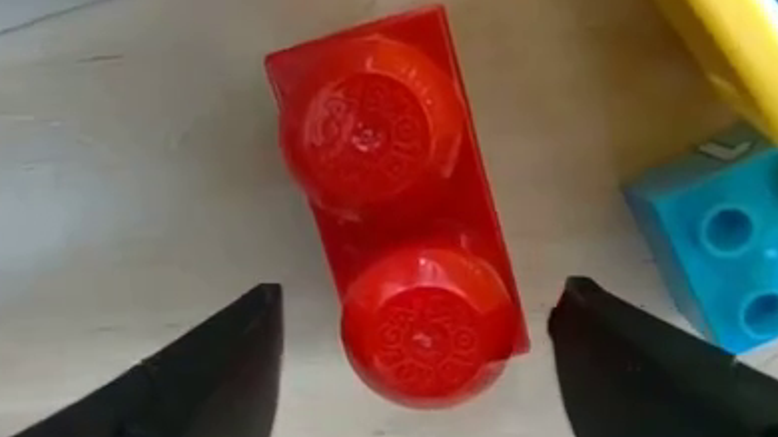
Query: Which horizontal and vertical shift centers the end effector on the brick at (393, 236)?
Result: 0.2 inches left, 0.5 inches up
